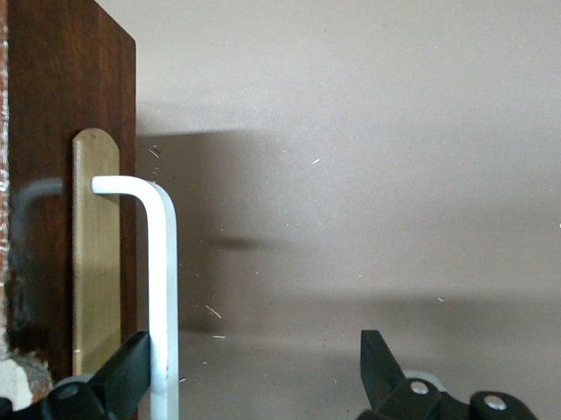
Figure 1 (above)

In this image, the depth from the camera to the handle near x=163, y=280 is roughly 13.6 centimeters.
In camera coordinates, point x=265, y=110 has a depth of 29.1 centimeters.
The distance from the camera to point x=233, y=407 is 29.1 centimeters.
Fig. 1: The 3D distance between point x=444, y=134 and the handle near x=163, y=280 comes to 23.2 centimeters.
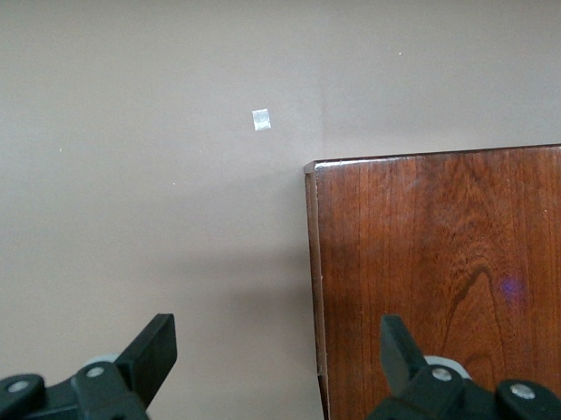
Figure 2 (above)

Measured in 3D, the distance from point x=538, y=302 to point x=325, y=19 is 45.7 centimeters.
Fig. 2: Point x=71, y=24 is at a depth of 52.8 centimeters.
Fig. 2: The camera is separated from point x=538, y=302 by 34.5 centimeters.
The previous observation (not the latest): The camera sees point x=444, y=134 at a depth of 26.8 centimeters.
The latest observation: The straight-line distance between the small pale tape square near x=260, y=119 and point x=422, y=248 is 31.3 centimeters.
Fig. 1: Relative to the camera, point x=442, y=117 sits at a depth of 26.8 centimeters.
